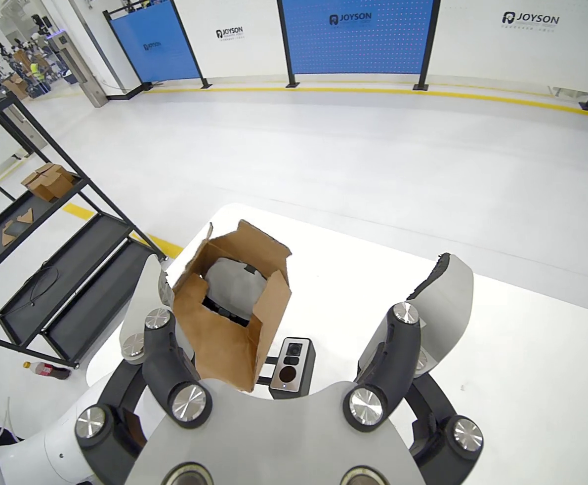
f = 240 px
1. If I'm looking through this camera, how far away is the carton located at (x=232, y=309) (meters)? Just the number.
0.19
2. what is distance of the spot at pixel (x=489, y=244) to the camera
Use meters. Just the number.
1.20
3. From this vantage point, how far off is the spot at pixel (x=92, y=133) (meters)? Just the number.
2.97
4. how far is the carton located at (x=232, y=309) from the spot at pixel (x=93, y=312) in real life
Use meters. Just the number.
1.58
5. How far would I have to move to get from the spot at pixel (x=316, y=137) to the spot at pixel (x=489, y=244) in a straight line (meters)? Just the number.
1.51
6. distance camera the spot at pixel (x=164, y=224)
Use meters. Just the number.
1.67
7. For this image, determine the depth of the spot at pixel (x=316, y=137). Use meters. Just the number.
2.04
8. Estimate the distance between the camera and the spot at pixel (x=93, y=312). Use meters. Just the number.
1.28
